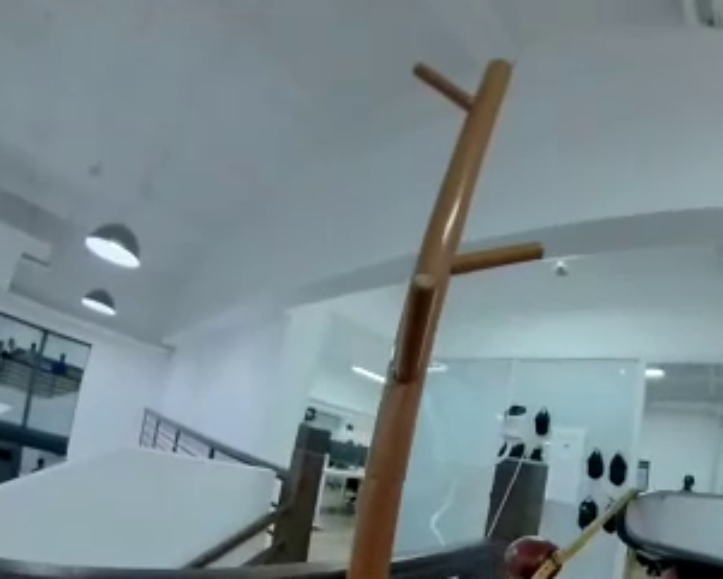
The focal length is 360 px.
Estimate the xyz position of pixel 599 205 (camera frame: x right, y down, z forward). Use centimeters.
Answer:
(82.3, -36.4, 117.6)

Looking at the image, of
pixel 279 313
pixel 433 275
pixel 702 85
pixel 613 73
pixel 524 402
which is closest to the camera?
pixel 433 275

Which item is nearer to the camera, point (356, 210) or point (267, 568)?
point (267, 568)

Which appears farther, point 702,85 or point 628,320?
point 628,320

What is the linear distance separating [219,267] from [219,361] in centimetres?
109.5

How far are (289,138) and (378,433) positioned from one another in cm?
369.1

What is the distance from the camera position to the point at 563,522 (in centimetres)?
218.1

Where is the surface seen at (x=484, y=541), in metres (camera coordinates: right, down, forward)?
(0.298, 0.709, 0.828)

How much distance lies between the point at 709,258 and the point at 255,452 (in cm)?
417.4

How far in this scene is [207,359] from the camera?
482.8 cm

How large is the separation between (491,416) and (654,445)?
3388mm

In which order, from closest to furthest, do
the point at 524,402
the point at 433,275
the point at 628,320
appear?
1. the point at 433,275
2. the point at 628,320
3. the point at 524,402

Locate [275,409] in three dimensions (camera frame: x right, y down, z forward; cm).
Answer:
(-74.9, 94.1, 306.8)

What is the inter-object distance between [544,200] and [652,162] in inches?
17.86

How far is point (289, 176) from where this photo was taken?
4005 mm

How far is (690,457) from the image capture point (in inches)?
134.94

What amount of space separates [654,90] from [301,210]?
2.759 m

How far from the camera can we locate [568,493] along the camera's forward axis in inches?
89.52

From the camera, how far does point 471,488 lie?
9.982ft

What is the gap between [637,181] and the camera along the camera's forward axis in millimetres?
1100

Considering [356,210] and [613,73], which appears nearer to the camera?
[613,73]

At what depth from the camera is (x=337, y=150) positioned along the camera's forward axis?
3.539 m

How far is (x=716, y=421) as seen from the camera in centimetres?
334.4
